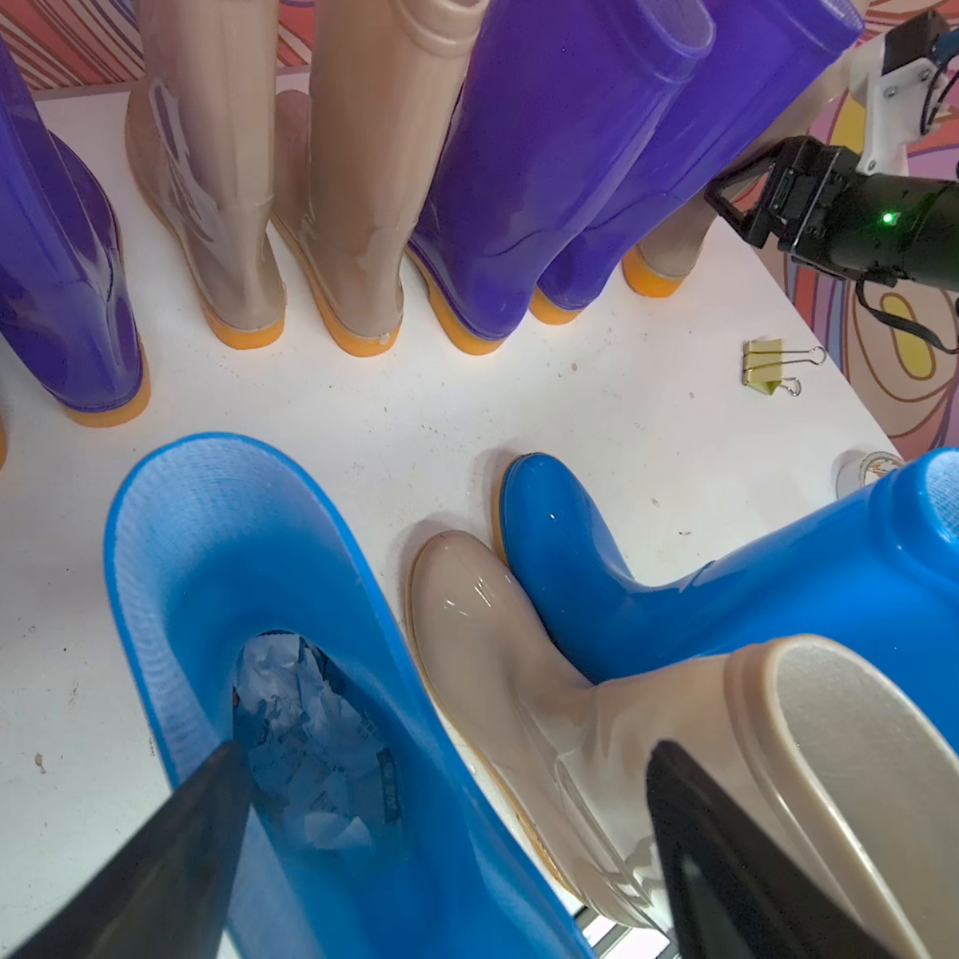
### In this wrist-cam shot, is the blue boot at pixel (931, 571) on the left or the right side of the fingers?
Right.

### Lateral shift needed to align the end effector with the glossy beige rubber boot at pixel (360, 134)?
0.044 m left.

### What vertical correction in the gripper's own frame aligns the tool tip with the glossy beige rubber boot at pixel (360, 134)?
0.108 m up.

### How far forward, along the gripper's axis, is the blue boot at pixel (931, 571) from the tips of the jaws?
0.076 m.

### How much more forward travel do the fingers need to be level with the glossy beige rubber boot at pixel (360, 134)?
0.257 m.

